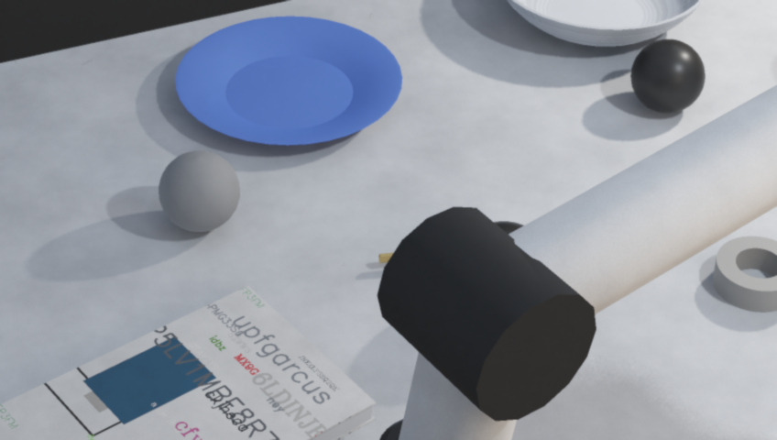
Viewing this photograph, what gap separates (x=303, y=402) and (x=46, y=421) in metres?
0.158

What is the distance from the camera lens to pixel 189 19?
1.731 metres

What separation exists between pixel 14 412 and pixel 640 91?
54.2cm

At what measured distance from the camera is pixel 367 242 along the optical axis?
50.11 inches

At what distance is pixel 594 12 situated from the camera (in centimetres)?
150.5

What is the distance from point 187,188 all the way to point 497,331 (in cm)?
63.0

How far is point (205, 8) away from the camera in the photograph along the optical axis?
1731 millimetres

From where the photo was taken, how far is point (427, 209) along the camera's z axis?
130.3 centimetres

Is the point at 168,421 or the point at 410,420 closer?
the point at 410,420

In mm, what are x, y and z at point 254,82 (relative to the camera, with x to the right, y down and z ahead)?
(-104, -107, 1415)

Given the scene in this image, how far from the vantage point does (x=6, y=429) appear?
1103 mm

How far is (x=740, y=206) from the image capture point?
0.705 m

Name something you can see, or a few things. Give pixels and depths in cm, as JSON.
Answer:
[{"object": "plate", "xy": [289, 80], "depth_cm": 141.9}]

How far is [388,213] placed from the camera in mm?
1299

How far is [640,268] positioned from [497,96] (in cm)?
73.8

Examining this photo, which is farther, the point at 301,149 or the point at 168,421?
the point at 301,149

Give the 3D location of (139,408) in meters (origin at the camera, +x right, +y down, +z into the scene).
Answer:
(-0.153, 0.116, 1.120)

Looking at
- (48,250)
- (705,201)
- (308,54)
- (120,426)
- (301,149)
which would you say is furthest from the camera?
(308,54)
